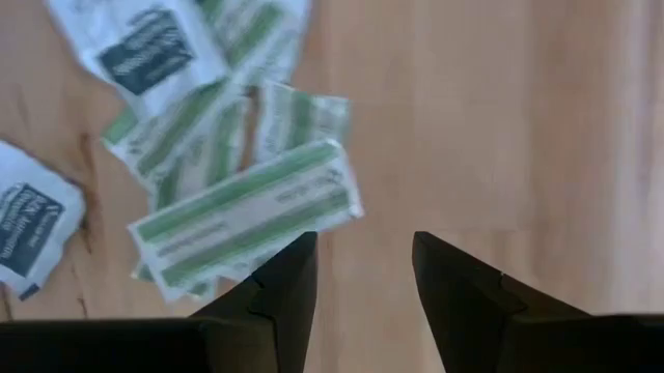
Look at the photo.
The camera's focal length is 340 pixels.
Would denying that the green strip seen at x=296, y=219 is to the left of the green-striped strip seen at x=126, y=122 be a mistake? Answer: No.
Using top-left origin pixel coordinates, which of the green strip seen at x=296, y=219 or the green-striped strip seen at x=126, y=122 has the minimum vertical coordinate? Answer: The green-striped strip.
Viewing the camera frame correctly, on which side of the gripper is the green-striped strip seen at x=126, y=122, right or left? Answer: Left.
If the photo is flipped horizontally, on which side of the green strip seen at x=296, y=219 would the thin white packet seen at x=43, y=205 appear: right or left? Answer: Right.
